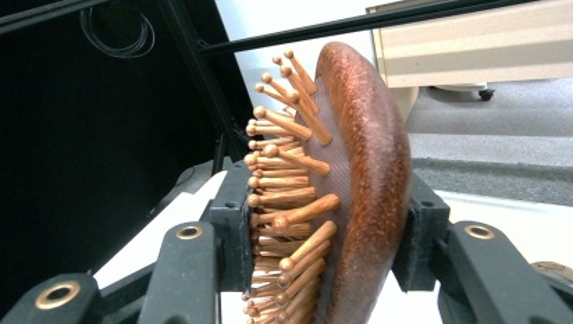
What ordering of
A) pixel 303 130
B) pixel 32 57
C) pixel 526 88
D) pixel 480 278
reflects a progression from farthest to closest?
pixel 526 88
pixel 32 57
pixel 303 130
pixel 480 278

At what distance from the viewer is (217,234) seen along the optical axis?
8.3cm

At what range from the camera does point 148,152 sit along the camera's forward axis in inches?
55.04

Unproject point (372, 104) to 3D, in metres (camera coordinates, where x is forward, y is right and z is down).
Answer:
(0.074, 0.021, -0.014)

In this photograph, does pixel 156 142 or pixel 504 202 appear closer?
pixel 504 202

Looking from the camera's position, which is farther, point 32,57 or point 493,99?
point 493,99

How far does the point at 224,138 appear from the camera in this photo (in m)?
1.523

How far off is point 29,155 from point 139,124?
16.07 inches

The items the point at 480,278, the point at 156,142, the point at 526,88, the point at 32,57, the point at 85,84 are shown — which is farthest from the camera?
the point at 526,88

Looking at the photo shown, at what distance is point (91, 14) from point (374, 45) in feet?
3.632

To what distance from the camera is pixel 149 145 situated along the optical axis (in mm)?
1400

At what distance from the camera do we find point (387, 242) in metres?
0.069

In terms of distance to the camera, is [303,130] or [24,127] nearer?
[303,130]

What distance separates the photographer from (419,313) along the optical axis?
283mm

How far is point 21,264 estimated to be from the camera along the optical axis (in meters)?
1.061

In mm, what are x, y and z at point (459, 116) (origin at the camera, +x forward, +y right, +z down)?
(1561, 902, -239)

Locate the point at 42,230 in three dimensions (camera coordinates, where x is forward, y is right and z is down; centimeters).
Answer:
(109.8, -88.8, 24.8)

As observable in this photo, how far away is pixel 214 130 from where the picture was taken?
5.456ft

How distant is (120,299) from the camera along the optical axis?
68 millimetres

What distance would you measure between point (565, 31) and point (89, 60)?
1.643m

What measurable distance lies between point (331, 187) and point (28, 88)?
1307mm

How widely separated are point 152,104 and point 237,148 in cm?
44.0

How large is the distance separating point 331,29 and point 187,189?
104.2cm
